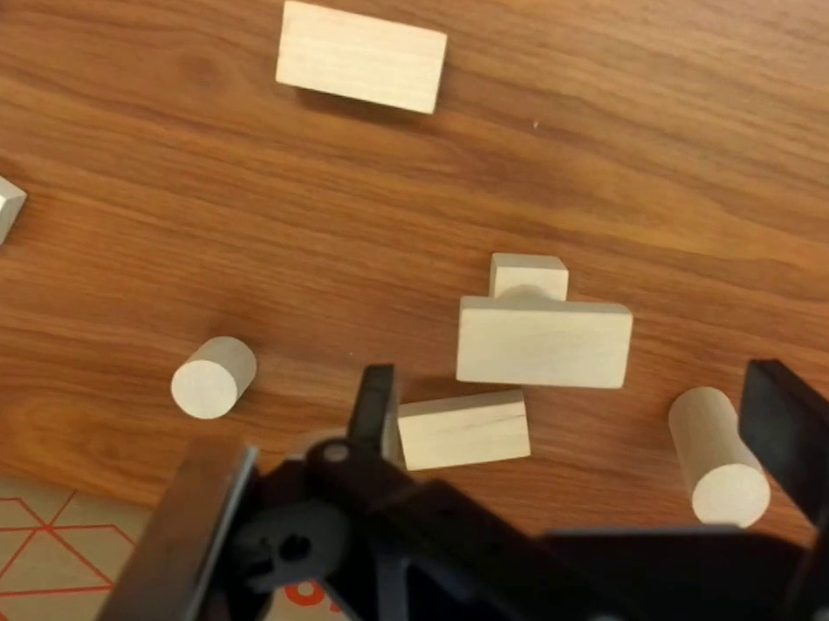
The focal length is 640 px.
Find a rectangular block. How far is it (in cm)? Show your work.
Position in the image: (361, 58)
Edge pixels: (281, 40), (440, 73)
Apparent size = sqrt((440 - 281)^2 + (73 - 40)^2) = 162 px
Actual size ≈ 6.2 cm
Distance = focal length * actual size / apparent size = 640 * 6.2 / 162 = 24.5 cm
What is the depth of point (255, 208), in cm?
29.4
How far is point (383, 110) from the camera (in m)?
0.279
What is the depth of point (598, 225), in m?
0.293
